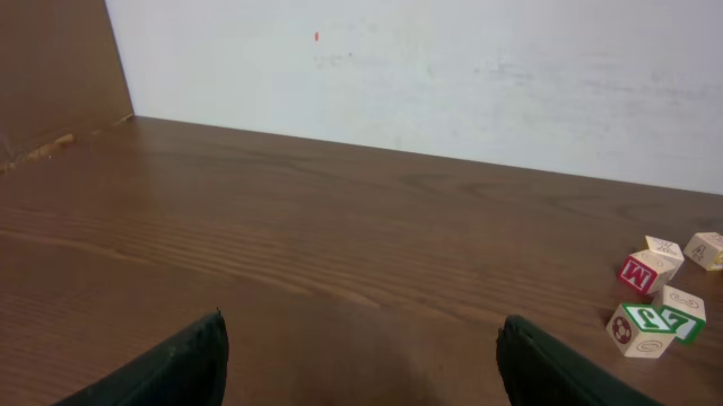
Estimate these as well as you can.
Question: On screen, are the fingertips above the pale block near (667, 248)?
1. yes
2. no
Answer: 2.

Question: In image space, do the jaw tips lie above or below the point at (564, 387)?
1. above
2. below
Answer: 1.

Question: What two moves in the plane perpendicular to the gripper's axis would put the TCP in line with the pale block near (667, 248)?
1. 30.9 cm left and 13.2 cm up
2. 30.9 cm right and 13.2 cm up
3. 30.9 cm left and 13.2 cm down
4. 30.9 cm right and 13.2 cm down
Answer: 4.

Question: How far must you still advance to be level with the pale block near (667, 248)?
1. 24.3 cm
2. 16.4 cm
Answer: 1.

